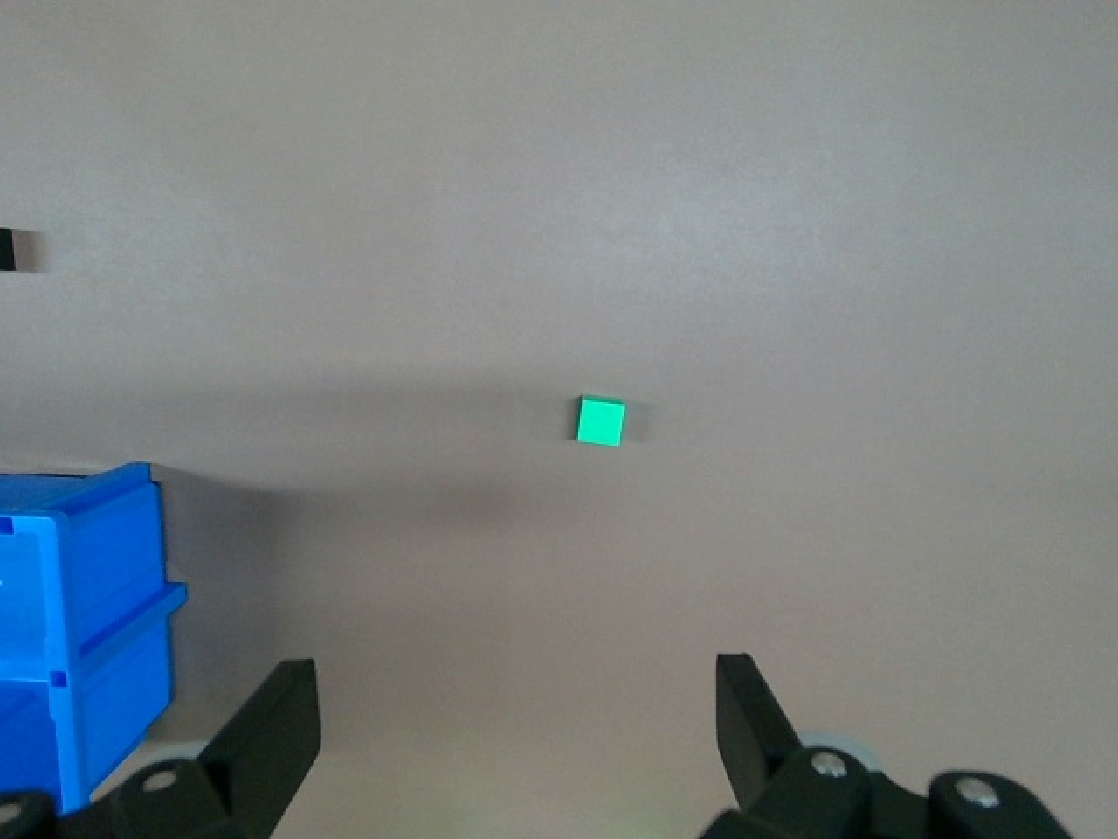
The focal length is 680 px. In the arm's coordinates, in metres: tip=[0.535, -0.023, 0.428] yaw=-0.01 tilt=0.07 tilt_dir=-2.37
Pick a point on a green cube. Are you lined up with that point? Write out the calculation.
Green cube: at (600, 415)
Spot straight below the gripper: (572, 407)
Gap right in the image ≈ 0.024 m
Gap up in the image ≈ -0.002 m
Image right, in the arm's axes = (cos(yaw), sin(yaw)) = (cos(-0.01), sin(-0.01)) = (1.000, -0.010)
Image up, in the arm's axes = (-sin(yaw), cos(yaw)) = (0.010, 1.000)
Move = gap right × image right + gap up × image up = 0.024 × (1.000, -0.010) + (-0.002) × (0.010, 1.000) = (0.024, -0.002) m
Target = tip + move = (0.535, -0.023) + (0.024, -0.002) = (0.559, -0.025) m
Length of the move = √(0.024² + (-0.002)²) = 0.024 m
Lined up (within 0.02 m)? 0.024 ≥ 0.02, so no
